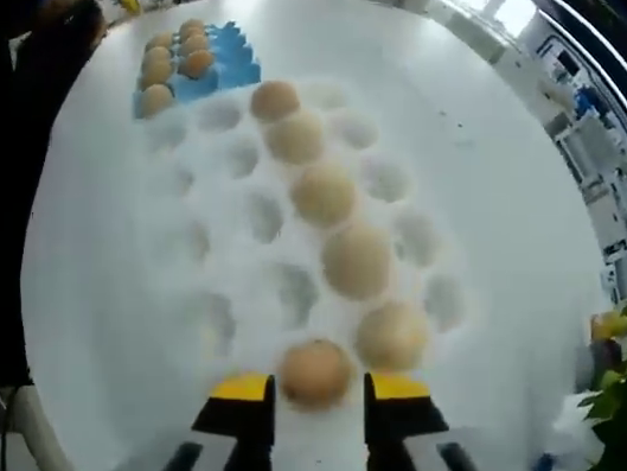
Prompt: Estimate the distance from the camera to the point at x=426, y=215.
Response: 215 mm.

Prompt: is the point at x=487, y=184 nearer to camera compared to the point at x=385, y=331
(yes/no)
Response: No.

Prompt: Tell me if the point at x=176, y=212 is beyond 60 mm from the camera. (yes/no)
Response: Yes.

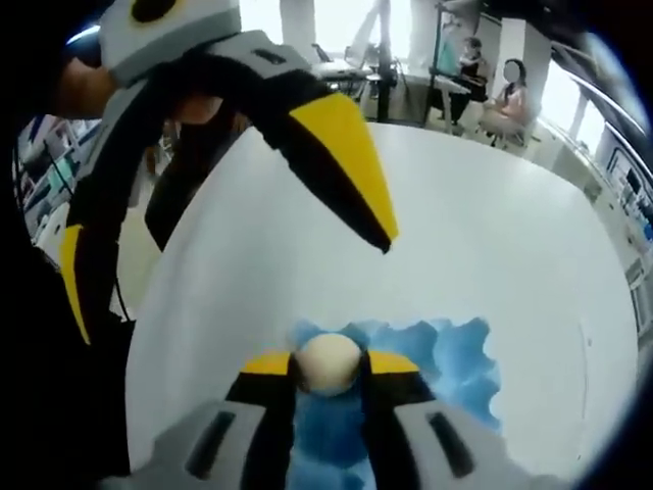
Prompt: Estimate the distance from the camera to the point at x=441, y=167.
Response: 295 mm.

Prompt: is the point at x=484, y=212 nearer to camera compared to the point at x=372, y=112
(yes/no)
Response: Yes.

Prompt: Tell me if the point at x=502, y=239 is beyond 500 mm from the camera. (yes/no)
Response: No.

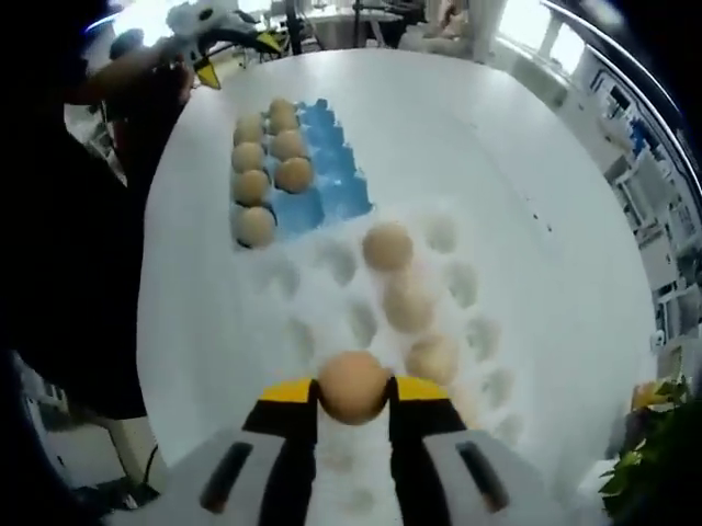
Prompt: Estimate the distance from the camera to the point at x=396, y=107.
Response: 306 mm.

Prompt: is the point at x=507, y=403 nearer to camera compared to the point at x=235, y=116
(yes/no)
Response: Yes.

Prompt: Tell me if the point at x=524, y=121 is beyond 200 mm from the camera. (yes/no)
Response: Yes.

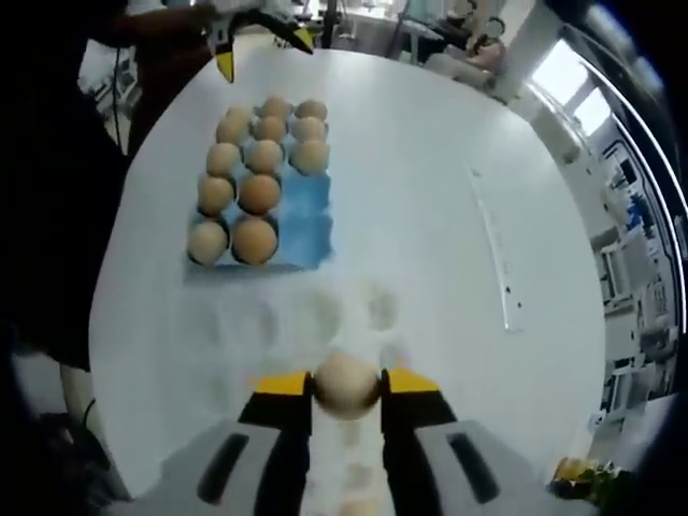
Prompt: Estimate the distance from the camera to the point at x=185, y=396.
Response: 146 mm.

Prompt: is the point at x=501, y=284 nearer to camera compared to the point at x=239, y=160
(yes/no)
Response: No.

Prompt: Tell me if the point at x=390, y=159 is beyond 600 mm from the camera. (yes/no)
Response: No.

